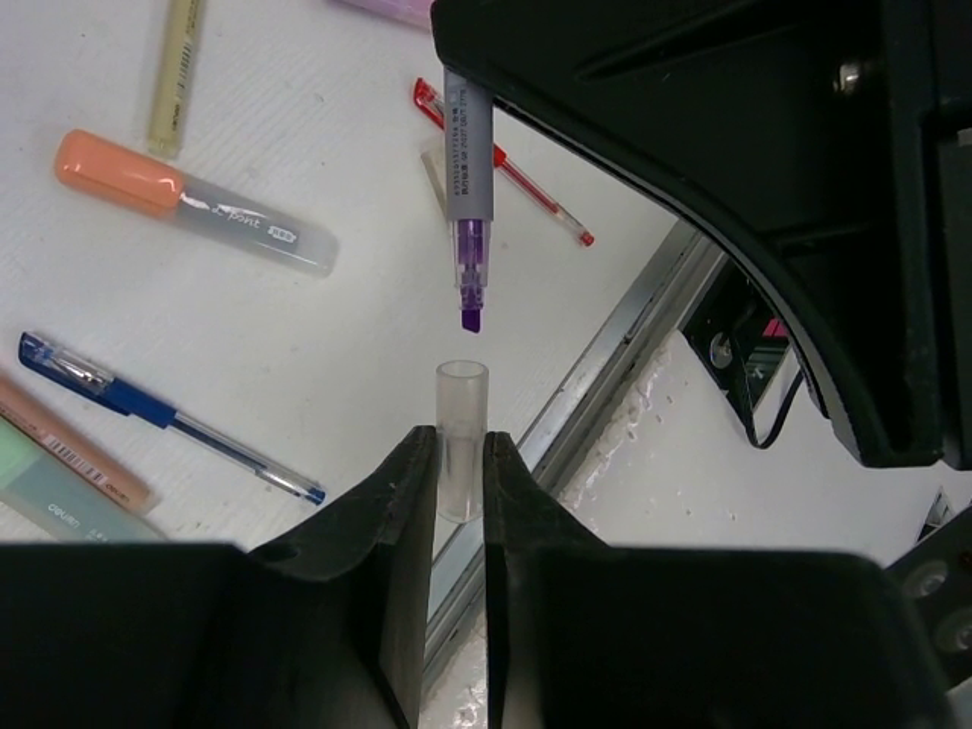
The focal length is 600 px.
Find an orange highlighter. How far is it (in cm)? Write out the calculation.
Location: (93, 166)
Edge pixels: (187, 229), (206, 182)
Span in pixels = sqrt((206 - 187)**2 + (229 - 182)**2) = 51 px
Physical span ~ 2.2 cm
Distance from the camera = focal length * physical span / span in pixels = 600 * 2.2 / 51 = 25.9 cm
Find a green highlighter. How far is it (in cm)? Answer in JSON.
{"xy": [38, 486], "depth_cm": 23.4}
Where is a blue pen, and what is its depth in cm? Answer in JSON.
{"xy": [41, 356], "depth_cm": 23.8}
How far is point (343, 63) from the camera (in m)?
0.301
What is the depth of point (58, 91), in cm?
24.0
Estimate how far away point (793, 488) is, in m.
0.549
